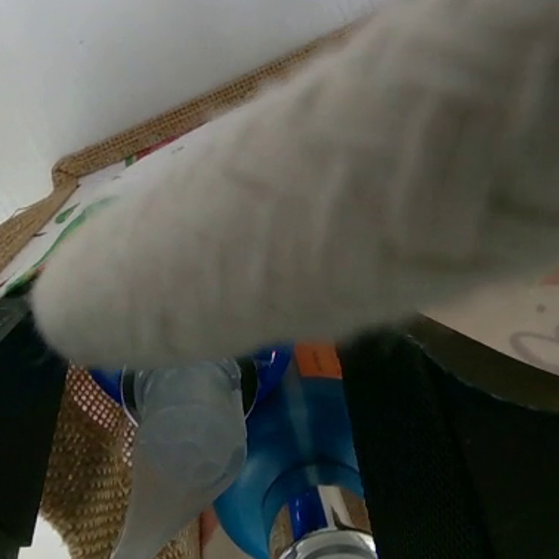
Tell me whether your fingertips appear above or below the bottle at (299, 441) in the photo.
Above.
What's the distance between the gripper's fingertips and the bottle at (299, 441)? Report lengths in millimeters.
Approximately 46 millimeters.
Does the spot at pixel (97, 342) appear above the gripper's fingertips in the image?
No.
